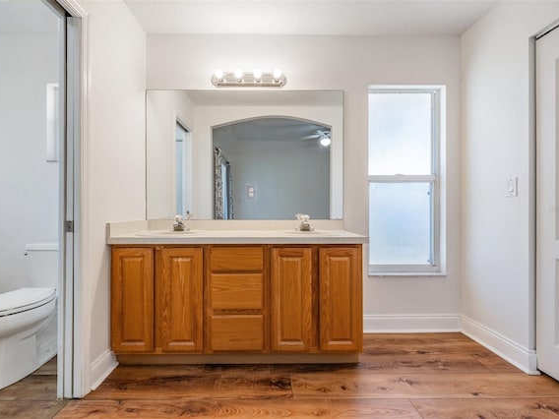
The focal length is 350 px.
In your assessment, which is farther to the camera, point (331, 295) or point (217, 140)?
point (217, 140)

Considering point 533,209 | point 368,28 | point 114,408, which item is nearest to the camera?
point 114,408

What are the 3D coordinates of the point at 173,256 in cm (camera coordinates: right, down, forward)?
(-64, 28, 210)

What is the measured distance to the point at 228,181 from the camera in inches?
106

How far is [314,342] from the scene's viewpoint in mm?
2121

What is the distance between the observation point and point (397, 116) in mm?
2909

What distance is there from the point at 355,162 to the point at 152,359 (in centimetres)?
202

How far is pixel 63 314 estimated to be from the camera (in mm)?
1782

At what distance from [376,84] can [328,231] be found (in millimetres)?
1234

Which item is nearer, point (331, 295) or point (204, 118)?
point (331, 295)

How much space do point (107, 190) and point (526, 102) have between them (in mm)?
2554

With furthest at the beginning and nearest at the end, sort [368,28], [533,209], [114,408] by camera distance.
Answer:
[368,28] > [533,209] > [114,408]

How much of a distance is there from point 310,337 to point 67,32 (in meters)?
2.16

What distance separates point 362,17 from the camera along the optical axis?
2.48 m

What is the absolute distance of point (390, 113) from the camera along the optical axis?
2904 millimetres

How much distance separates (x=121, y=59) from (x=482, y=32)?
2.51 m

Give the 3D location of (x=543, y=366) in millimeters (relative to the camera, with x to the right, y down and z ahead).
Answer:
(1538, 915, 2077)

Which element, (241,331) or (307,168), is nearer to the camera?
(241,331)

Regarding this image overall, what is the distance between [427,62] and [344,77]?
2.20 ft

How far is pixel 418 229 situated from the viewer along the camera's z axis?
293 cm

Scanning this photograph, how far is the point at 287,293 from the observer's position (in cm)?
212

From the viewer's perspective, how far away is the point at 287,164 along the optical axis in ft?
8.94

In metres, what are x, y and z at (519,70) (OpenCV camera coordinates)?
(1.47, -0.86, 2.19)
